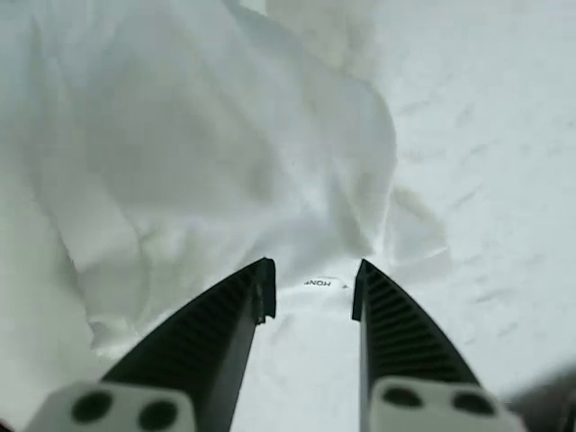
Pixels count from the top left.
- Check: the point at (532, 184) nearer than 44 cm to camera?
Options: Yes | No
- Yes
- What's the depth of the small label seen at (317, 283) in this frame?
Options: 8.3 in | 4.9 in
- 8.3 in
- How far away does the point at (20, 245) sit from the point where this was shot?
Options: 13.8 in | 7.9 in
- 7.9 in
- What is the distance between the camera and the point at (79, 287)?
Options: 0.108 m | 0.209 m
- 0.209 m
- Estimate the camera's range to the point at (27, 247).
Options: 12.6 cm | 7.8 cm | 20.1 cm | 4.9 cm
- 20.1 cm
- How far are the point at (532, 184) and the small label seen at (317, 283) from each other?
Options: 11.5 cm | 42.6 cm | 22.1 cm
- 11.5 cm
